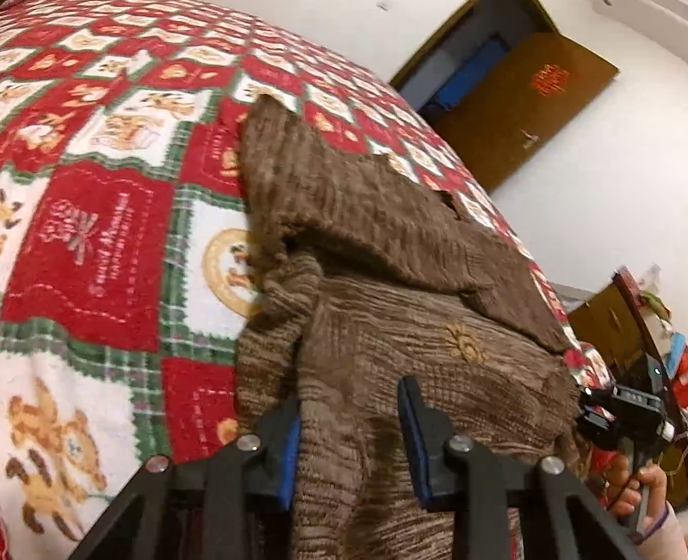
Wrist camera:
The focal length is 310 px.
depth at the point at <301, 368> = 12 centimetres
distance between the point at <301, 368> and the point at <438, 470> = 7 centimetres
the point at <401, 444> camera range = 12 centimetres
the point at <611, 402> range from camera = 22 centimetres
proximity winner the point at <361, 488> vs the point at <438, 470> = the point at <438, 470>
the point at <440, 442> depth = 8 centimetres
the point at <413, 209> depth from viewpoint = 28 centimetres
